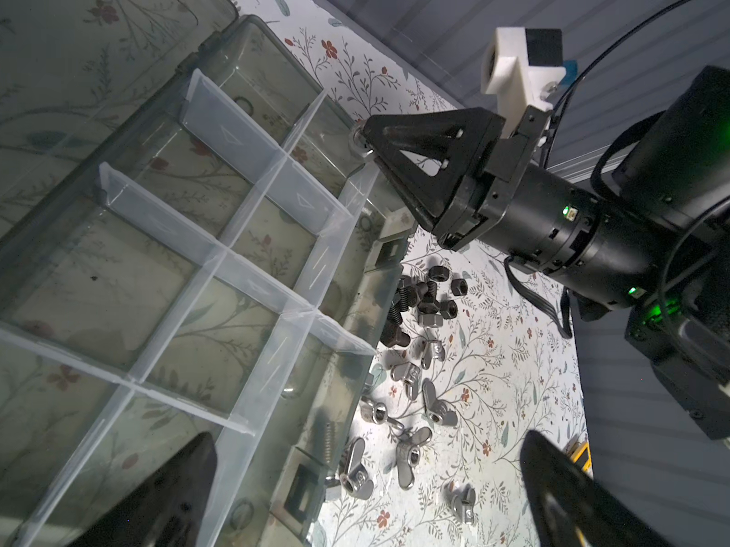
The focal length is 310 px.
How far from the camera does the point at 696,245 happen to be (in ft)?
0.548

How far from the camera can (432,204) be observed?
194 millimetres

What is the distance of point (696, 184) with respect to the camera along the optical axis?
15.0 centimetres

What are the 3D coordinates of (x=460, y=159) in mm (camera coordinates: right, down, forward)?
(60, -66, 191)

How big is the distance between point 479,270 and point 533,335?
17.9 cm

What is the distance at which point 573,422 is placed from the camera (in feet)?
1.888

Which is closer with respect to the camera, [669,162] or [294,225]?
[669,162]

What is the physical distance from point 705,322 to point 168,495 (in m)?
0.249

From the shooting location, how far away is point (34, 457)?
0.153 meters

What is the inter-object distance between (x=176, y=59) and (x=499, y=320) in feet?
1.517

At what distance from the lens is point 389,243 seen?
296 mm

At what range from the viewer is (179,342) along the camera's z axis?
19.8 cm

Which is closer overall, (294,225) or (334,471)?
(334,471)

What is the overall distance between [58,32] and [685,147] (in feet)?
1.143

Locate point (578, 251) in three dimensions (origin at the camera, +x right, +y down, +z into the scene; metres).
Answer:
(0.131, -0.013, 0.188)

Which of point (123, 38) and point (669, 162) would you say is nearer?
point (669, 162)

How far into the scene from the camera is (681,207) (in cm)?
15.7

